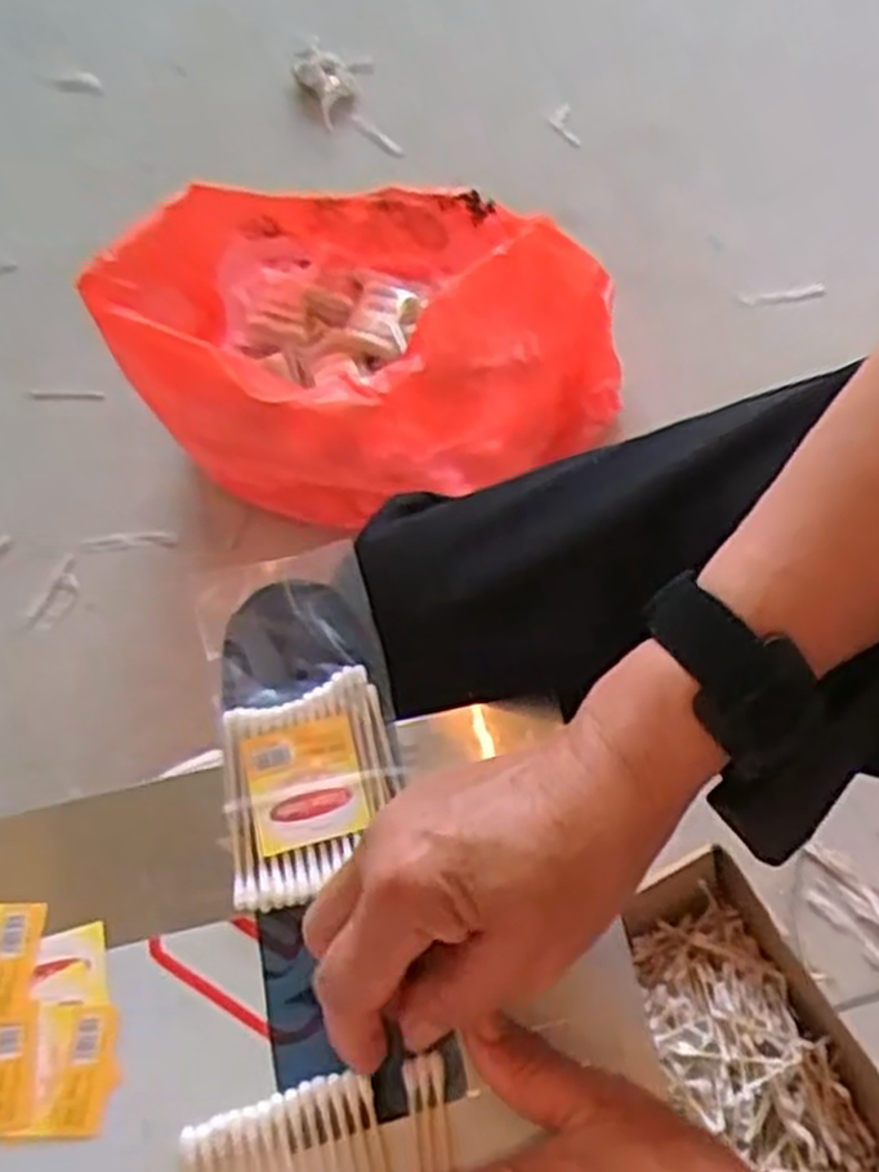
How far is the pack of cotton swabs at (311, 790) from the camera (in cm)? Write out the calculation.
Endpoints: (311, 689), (311, 900)
True size ≈ 7.7 cm
Size in pixels = 900 - 689 = 211 px
Focal length ≈ 1030 px
Depth = focal length * true size / size in pixels = 1030 * 7.7 / 211 = 37.6 cm
